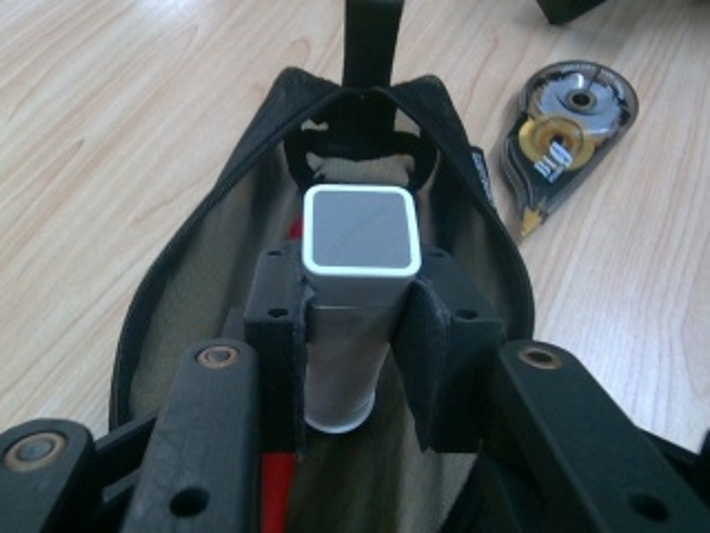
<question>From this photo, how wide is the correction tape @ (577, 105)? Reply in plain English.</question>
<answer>A grasp on the correction tape @ (577, 105) requires a jaw opening of about 0.040 metres.</answer>
